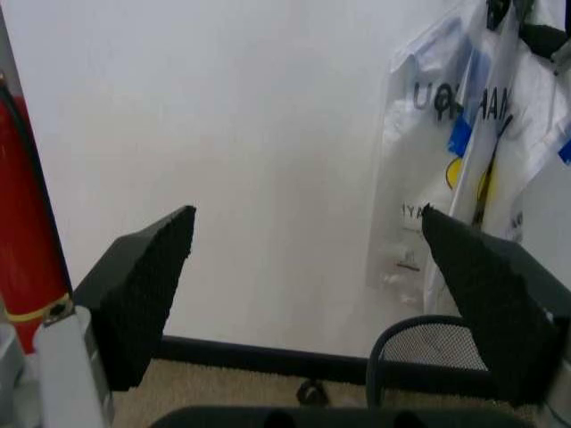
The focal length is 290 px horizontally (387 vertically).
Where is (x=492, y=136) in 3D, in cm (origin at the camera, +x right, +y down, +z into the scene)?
(27.2, -7.6, 38.5)

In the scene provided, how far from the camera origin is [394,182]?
0.468m

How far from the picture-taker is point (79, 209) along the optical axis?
0.571 m

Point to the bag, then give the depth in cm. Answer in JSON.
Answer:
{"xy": [428, 160], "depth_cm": 45.0}

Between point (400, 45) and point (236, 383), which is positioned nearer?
point (400, 45)

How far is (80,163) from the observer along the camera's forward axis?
1.776ft

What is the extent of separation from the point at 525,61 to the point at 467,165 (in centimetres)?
11.7

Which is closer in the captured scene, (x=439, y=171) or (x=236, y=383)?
(x=439, y=171)

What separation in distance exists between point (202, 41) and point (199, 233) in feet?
0.834

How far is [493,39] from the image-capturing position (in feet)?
1.300

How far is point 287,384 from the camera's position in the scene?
0.611 meters

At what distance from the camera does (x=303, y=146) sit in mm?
487

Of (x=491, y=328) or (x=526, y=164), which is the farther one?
(x=526, y=164)

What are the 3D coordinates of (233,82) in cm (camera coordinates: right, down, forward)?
(-8.6, -16.0, 46.9)

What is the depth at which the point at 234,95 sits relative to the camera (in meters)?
0.475

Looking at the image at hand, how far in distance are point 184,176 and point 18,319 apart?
46.0 centimetres

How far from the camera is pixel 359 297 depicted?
557 mm

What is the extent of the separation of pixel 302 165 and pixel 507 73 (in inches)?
11.58
